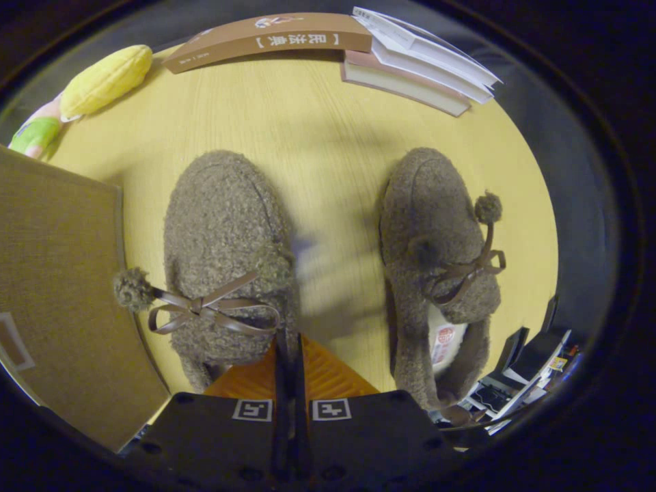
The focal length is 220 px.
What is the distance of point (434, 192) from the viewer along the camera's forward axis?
13.3cm

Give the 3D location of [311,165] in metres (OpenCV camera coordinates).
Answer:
(-0.012, -0.079, 0.180)

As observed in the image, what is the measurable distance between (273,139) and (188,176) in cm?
8.5

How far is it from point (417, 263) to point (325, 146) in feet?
0.451

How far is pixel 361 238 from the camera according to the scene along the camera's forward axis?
0.597ft

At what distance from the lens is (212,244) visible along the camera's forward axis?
0.118 metres

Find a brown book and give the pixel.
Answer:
[267,37]

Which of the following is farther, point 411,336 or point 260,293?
point 411,336

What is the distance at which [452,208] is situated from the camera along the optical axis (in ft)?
0.428

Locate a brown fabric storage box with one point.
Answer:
(48, 273)

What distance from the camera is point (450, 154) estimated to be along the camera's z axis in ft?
0.689

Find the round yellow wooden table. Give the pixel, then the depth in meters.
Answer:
[322, 116], 0.186 meters

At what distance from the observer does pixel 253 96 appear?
17.4 centimetres

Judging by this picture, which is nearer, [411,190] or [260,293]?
[260,293]

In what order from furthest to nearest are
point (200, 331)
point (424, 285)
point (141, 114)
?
point (141, 114) > point (424, 285) > point (200, 331)

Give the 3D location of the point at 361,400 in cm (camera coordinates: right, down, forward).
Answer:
(1.6, 6.5, 6.4)

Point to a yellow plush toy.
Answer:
(103,78)

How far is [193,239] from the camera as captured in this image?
0.395ft

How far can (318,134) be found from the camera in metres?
0.184

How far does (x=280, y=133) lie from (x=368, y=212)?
0.372 ft

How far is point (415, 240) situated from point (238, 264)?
10.5 cm
